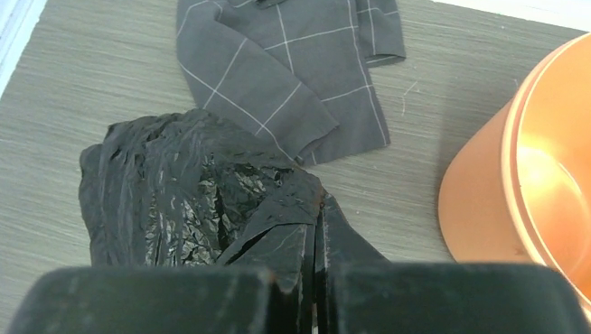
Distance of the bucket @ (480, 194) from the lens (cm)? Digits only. 31.3
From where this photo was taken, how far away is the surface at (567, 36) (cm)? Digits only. 52.6
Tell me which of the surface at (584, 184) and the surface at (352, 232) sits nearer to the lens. surface at (352, 232)
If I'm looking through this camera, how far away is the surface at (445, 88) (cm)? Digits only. 52.1
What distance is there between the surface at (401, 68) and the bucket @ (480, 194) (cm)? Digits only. 27.2
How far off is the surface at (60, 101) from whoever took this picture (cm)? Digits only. 55.5
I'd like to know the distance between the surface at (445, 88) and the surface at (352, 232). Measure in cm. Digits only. 47.8
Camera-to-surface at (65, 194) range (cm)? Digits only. 52.4
